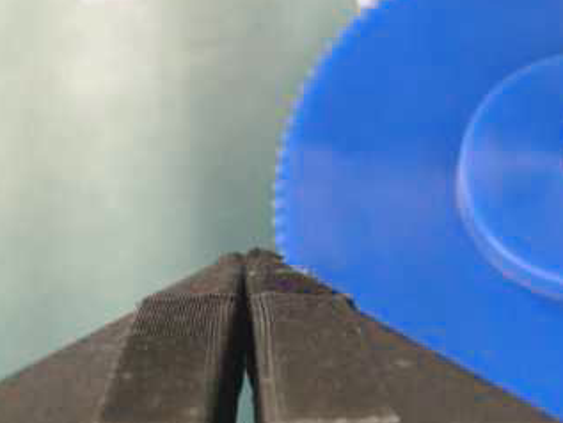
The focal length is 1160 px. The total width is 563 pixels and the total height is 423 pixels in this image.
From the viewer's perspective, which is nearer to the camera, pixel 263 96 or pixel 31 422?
pixel 31 422

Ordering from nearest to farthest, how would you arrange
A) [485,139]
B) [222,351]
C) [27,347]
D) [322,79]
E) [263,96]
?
[222,351], [485,139], [322,79], [27,347], [263,96]

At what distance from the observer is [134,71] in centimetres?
36.6

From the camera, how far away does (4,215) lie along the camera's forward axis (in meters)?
0.351

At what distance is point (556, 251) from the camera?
0.835ft

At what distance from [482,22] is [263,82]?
8.8 cm

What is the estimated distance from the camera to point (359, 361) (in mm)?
104

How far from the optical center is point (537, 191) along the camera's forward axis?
26.1cm

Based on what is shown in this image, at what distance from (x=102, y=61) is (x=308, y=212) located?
0.123 m

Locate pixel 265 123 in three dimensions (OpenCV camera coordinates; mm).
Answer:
(-5, -27, 351)

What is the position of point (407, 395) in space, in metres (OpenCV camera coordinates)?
(0.010, 0.015, 0.095)

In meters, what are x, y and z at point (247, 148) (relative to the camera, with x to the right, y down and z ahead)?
(-0.010, -0.019, 0.348)

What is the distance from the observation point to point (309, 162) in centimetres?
28.1

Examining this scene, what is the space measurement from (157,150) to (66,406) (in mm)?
257

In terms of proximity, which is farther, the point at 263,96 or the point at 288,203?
the point at 263,96

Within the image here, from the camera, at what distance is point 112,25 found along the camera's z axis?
1.228ft

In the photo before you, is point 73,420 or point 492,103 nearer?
point 73,420

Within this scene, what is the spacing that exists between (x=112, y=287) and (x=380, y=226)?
0.098m

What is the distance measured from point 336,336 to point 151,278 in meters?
0.228

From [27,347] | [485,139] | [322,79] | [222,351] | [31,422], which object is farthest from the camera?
[27,347]

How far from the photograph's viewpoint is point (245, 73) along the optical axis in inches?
14.14

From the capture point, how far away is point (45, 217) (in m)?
0.349
